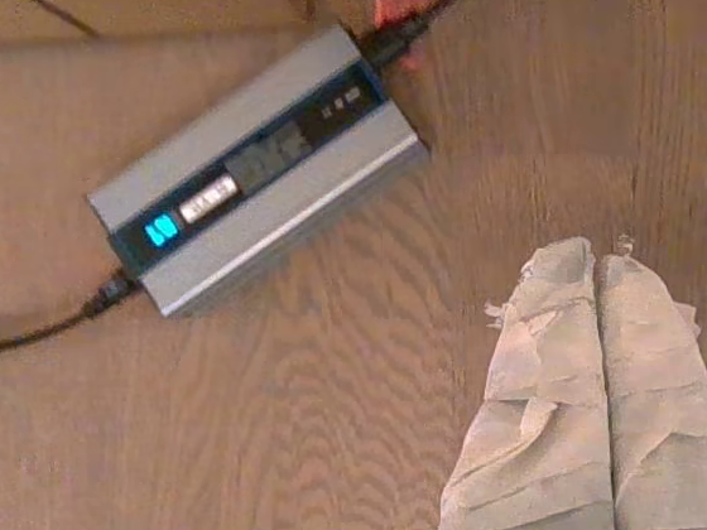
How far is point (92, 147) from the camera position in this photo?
70.8 cm

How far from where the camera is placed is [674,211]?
0.589 metres

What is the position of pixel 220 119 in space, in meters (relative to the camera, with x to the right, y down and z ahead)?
(-0.093, -0.105, 0.627)

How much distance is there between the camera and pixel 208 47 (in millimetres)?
686

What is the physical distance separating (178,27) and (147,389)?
0.281 m

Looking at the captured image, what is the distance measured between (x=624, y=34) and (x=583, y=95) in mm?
56

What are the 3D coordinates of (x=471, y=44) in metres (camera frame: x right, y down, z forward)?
(0.092, -0.170, 0.635)

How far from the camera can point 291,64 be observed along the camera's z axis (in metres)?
0.616

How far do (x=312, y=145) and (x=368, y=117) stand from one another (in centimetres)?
4.5

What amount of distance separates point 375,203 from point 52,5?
0.851 ft

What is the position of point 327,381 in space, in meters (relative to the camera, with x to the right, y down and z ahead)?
(-0.018, 0.091, 0.650)

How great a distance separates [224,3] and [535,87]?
0.763 ft

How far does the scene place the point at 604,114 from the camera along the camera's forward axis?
607mm

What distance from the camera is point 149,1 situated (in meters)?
0.611

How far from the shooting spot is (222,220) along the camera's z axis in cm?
62.0

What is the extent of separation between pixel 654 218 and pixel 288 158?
27.4cm

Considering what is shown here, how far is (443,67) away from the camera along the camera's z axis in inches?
25.21

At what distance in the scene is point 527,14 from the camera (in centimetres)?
62.5
